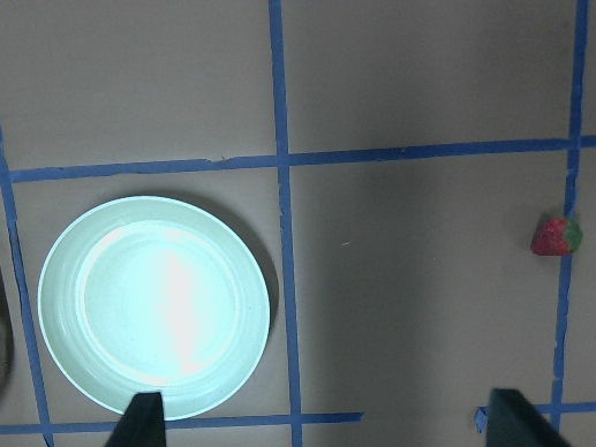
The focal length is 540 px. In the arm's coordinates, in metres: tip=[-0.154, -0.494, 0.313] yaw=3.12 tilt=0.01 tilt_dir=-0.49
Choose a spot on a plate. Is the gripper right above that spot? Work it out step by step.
Plate: pixel (155, 300)
Spot straight below the gripper: (310, 247)
Gap right in the picture ≈ -0.136 m
Gap up in the picture ≈ -0.044 m
Picture right, in the arm's axes = (cos(yaw), sin(yaw)) = (cos(3.12), sin(3.12)) = (-1.000, 0.022)
Picture up, in the arm's axes = (-sin(yaw), cos(yaw)) = (-0.022, -1.000)
Move = gap right * picture right + gap up * picture up = -0.136 * (-1.000, 0.022) + (-0.044) * (-0.022, -1.000) = (0.137, 0.041) m
New position = tip + move = (-0.154, -0.494) + (0.137, 0.041) = (-0.017, -0.453) m
Distance to move = sqrt(0.137^2 + 0.041^2) = 0.143 m
Lined up (within 0.02 m)? 0.143 >= 0.02, so no
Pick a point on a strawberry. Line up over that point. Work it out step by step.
Strawberry: pixel (557, 236)
Spot straight below the gripper: (310, 247)
Gap right in the picture ≈ 0.195 m
Gap up in the picture ≈ 0.009 m
Picture right, in the arm's axes = (cos(yaw), sin(yaw)) = (cos(3.12), sin(3.12)) = (-1.000, 0.022)
Picture up, in the arm's axes = (-sin(yaw), cos(yaw)) = (-0.022, -1.000)
Move = gap right * picture right + gap up * picture up = 0.195 * (-1.000, 0.022) + 0.009 * (-0.022, -1.000) = (-0.195, -0.005) m
New position = tip + move = (-0.154, -0.494) + (-0.195, -0.005) = (-0.349, -0.499) m
Distance to move = sqrt((-0.195)^2 + (-0.005)^2) = 0.195 m
Lined up to begin with (within 0.02 m)? 0.195 >= 0.02, so no
